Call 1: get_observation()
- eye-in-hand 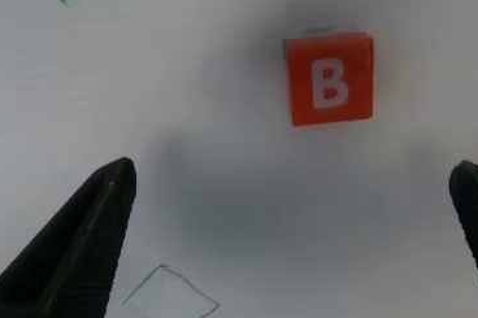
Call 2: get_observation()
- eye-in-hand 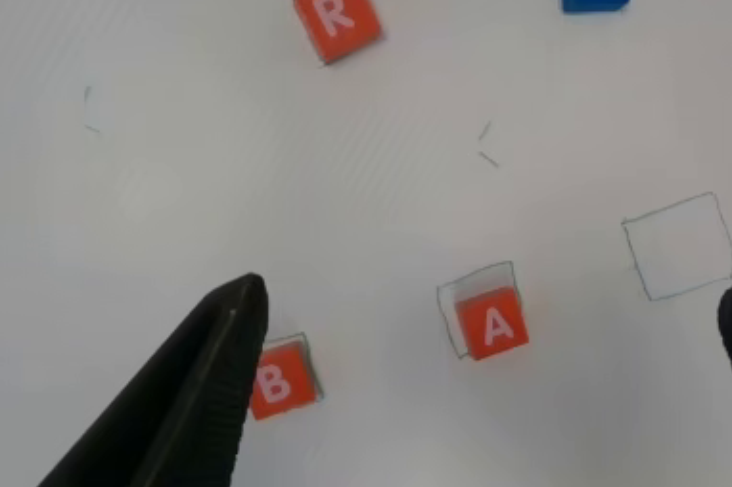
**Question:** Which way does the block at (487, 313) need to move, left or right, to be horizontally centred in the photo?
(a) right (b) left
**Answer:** b

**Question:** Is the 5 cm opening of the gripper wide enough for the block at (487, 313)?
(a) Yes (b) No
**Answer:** a

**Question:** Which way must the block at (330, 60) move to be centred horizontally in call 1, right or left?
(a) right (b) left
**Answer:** b

